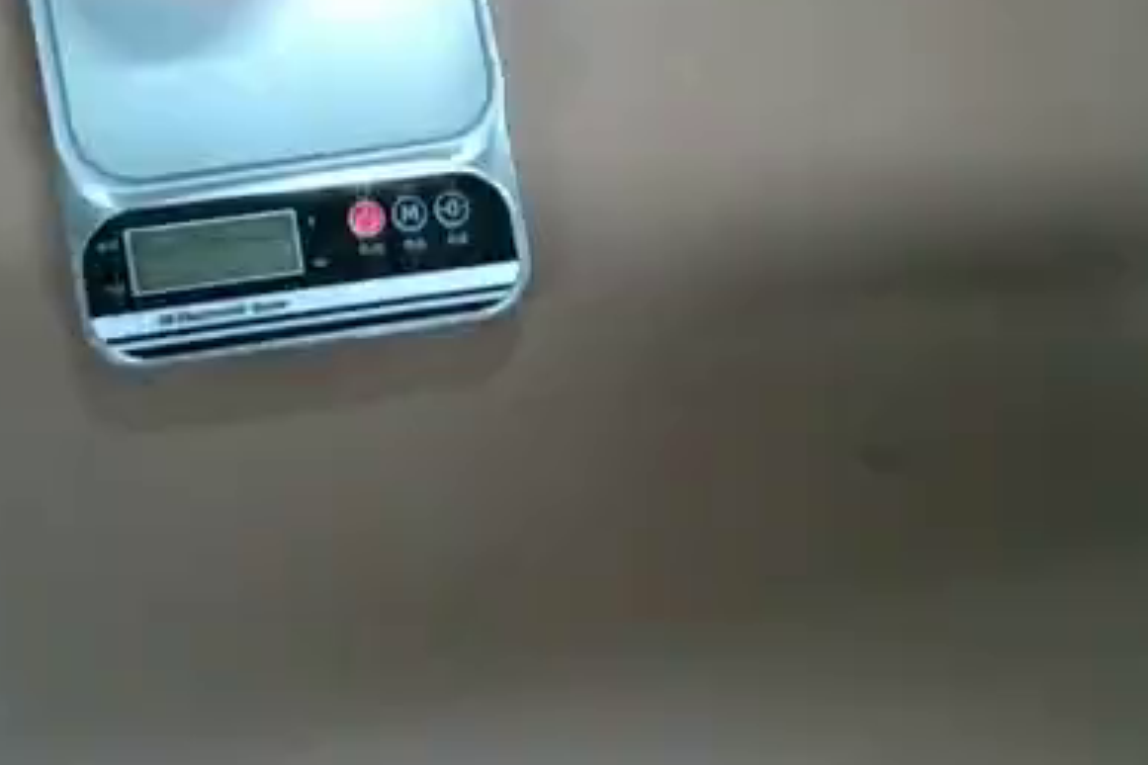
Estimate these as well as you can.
Q1. 2 cm: is the narrow black control strip wider than that? Format: JSON
A1. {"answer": true}

Q2. The narrow black control strip length (centimeters)? Format: JSON
A2. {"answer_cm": 13.9}

Q3. Depth reading at the narrow black control strip (centimeters)? Format: JSON
A3. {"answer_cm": 37.8}

